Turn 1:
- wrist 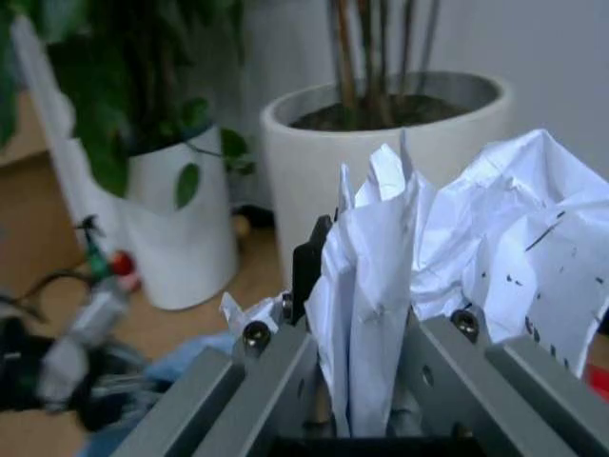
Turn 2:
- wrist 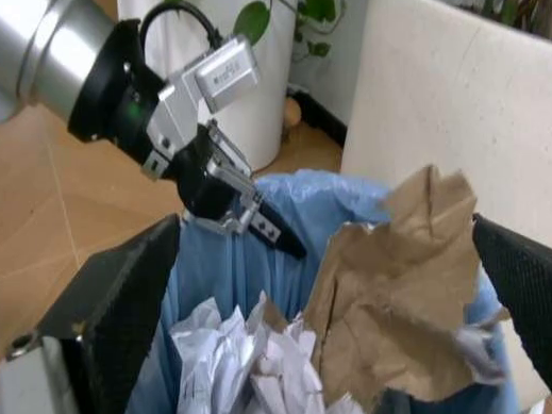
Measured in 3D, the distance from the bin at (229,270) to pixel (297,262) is 6 cm.
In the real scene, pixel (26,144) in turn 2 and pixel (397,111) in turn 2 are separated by 112 cm, point to point.
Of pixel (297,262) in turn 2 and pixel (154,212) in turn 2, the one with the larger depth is pixel (154,212) in turn 2.
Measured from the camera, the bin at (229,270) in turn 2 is 29 cm away.
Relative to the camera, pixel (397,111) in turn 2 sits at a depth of 38 cm.
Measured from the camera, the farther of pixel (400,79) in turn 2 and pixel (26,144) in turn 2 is pixel (26,144) in turn 2.
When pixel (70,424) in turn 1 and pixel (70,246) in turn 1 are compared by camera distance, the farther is pixel (70,246) in turn 1.
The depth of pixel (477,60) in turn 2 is 30 cm.
